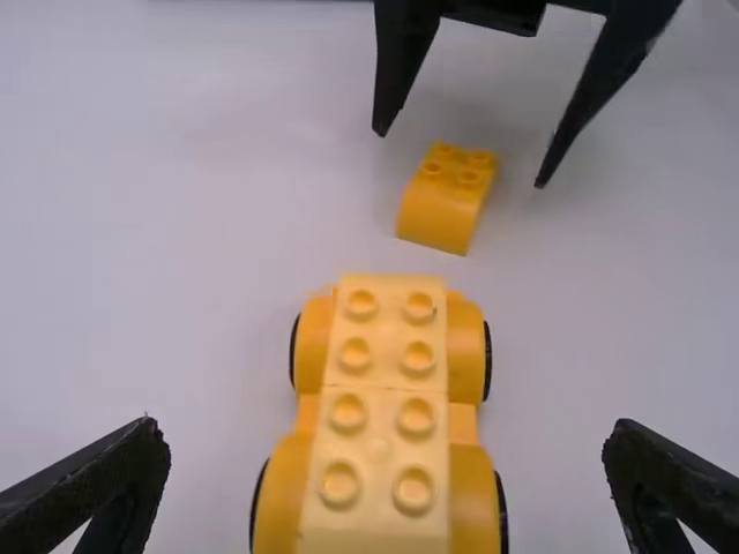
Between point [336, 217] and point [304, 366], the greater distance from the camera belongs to point [336, 217].
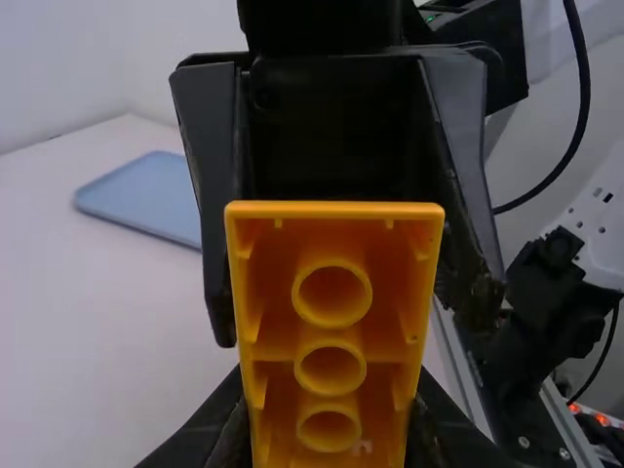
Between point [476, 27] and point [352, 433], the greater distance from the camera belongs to point [476, 27].
